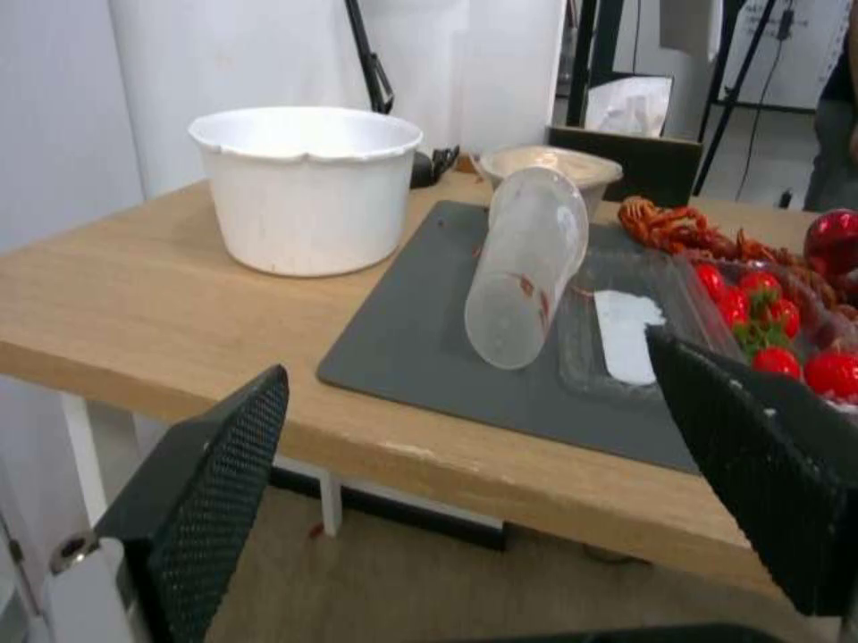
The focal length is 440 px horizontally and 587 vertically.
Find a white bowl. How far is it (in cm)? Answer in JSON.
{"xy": [311, 181], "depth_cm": 36.4}
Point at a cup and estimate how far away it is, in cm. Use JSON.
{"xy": [534, 248], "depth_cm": 30.9}
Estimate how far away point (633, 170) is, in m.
0.68
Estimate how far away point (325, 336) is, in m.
0.34
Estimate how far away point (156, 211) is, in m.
0.54
